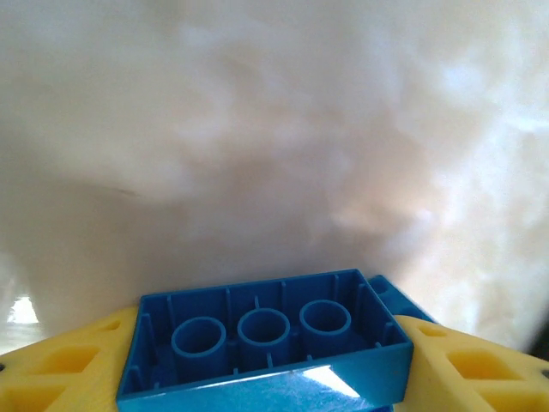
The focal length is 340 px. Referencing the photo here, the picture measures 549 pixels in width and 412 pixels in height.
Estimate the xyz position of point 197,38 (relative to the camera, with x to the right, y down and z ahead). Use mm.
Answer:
(-15, -36, 71)

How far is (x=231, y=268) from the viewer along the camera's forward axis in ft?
0.331

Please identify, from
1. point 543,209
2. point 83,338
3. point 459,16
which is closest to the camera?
point 83,338

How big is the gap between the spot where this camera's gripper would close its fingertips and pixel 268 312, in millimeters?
13

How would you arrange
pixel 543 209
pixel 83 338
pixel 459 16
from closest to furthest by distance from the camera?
pixel 83 338 → pixel 459 16 → pixel 543 209

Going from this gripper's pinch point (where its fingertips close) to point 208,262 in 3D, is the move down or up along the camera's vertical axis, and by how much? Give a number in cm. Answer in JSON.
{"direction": "up", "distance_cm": 1.9}

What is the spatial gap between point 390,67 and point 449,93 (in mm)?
27

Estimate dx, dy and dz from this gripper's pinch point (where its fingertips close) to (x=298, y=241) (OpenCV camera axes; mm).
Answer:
(8, -24, 13)

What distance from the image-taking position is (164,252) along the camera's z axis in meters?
0.090

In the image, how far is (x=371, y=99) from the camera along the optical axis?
9.5 cm

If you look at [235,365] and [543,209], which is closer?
[235,365]

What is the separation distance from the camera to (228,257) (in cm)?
9.9

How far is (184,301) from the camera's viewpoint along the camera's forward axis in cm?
9.0

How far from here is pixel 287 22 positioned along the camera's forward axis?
77 mm

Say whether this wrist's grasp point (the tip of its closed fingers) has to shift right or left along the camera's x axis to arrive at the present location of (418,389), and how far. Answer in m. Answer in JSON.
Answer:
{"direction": "right", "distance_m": 0.032}

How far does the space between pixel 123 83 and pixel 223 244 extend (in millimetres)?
48

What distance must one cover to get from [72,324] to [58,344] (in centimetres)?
1.7

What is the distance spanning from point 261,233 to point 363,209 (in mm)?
37

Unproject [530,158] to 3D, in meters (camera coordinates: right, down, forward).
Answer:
(0.109, -0.021, 0.138)

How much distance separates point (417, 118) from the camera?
0.105 m

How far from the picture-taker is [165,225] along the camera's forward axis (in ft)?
0.284

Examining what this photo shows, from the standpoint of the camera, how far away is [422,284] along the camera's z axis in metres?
0.146

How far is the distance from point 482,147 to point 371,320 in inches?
3.22

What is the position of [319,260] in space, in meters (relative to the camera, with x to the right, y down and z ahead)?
(0.017, 0.017, 0.114)

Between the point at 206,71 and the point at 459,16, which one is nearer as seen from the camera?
the point at 206,71

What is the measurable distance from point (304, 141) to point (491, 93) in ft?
0.235
